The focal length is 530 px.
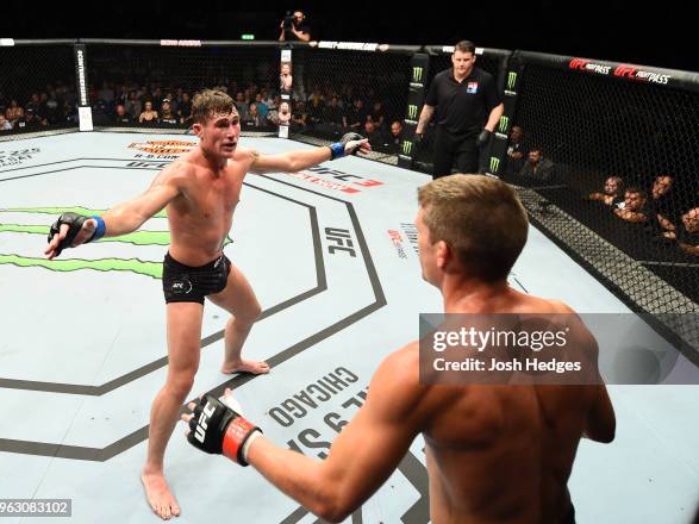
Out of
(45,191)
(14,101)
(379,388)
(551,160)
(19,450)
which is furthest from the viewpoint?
(14,101)

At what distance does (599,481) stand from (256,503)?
1.38m

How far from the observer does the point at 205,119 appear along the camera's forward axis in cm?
205

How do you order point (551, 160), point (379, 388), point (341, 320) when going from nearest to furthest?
1. point (379, 388)
2. point (341, 320)
3. point (551, 160)

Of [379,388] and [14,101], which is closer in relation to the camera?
[379,388]

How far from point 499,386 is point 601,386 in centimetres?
33

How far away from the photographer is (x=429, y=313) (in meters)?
3.41

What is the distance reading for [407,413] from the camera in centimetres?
93

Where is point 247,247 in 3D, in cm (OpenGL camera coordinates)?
(-81, 12, -421)

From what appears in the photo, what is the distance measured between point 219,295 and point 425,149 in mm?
5460

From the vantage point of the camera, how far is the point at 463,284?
1.03 metres

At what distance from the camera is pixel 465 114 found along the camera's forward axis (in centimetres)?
454

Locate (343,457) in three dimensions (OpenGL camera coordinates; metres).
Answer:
(-0.01, -0.36, -0.98)

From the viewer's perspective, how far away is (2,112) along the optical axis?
9.12 m

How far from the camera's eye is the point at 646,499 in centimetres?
209

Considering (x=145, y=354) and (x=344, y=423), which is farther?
(x=145, y=354)

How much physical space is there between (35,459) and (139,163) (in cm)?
475

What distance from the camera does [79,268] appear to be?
373 centimetres

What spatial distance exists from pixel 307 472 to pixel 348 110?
8469 millimetres

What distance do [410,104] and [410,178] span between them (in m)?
0.93

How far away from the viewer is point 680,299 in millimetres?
3611

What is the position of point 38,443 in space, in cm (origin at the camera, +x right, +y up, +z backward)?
(-129, -75, -222)

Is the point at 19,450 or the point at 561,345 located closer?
the point at 561,345
